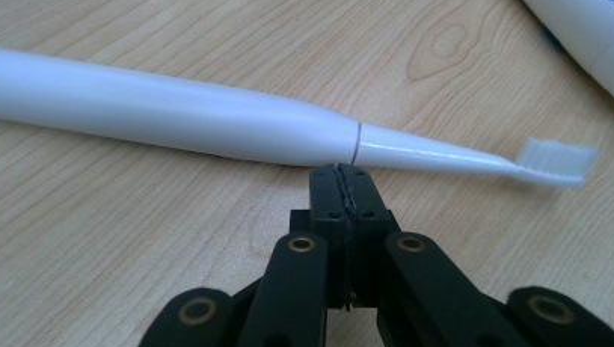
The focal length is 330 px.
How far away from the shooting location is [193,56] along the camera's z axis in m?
0.142

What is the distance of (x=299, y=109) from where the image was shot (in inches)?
4.64

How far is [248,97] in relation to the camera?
117 mm

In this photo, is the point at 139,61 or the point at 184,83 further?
the point at 139,61

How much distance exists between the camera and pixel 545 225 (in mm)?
123

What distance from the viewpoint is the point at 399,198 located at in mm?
124

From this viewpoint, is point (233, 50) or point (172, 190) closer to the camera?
point (172, 190)

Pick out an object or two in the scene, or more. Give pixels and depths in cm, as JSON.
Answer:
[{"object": "electric toothbrush", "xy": [207, 121], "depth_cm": 11.3}]

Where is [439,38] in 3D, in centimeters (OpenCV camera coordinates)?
(6.3, -6.4, 15.6)

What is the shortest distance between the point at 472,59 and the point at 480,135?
0.132 ft

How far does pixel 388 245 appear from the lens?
0.072 m

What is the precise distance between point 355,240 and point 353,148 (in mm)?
39

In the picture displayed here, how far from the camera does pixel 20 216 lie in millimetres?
112

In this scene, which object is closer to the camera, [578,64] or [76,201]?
[76,201]

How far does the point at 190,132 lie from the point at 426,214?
3.56 inches

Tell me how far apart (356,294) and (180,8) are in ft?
0.487

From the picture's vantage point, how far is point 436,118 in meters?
0.138

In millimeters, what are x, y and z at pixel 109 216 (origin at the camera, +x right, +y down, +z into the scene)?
(-70, 15, 114)
